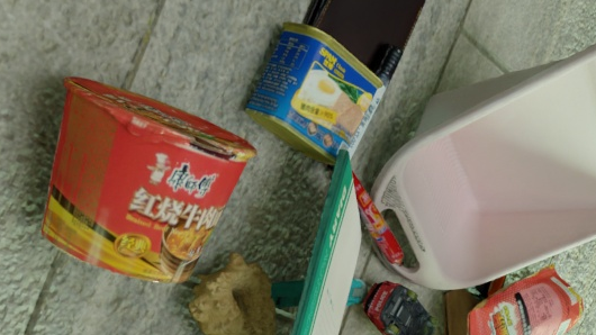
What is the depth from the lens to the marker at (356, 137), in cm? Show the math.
Opposite edges: (397, 45), (342, 150)
Real size parallel to the image plane ≈ 10.7 cm
Size in pixels = sqrt((397 - 342)^2 + (150 - 45)^2) = 119 px
Focal length ≈ 1030 px
Distance = focal length * real size / size in pixels = 1030 * 10.7 / 119 = 92.6 cm
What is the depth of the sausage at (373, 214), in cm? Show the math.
Opposite edges: (351, 175), (402, 262)
Real size parallel to the image plane ≈ 9.4 cm
Size in pixels = sqrt((402 - 351)^2 + (262 - 175)^2) = 101 px
Distance = focal length * real size / size in pixels = 1030 * 9.4 / 101 = 95.9 cm
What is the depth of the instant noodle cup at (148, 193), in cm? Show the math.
Opposite edges: (64, 88), (256, 152)
Real size parallel to the image plane ≈ 14.2 cm
Size in pixels = sqrt((256 - 64)^2 + (152 - 88)^2) = 202 px
Distance = focal length * real size / size in pixels = 1030 * 14.2 / 202 = 72.4 cm
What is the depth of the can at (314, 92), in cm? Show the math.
Opposite edges: (269, 55), (375, 109)
Real size parallel to the image plane ≈ 10.1 cm
Size in pixels = sqrt((375 - 269)^2 + (109 - 55)^2) = 119 px
Distance = focal length * real size / size in pixels = 1030 * 10.1 / 119 = 87.4 cm
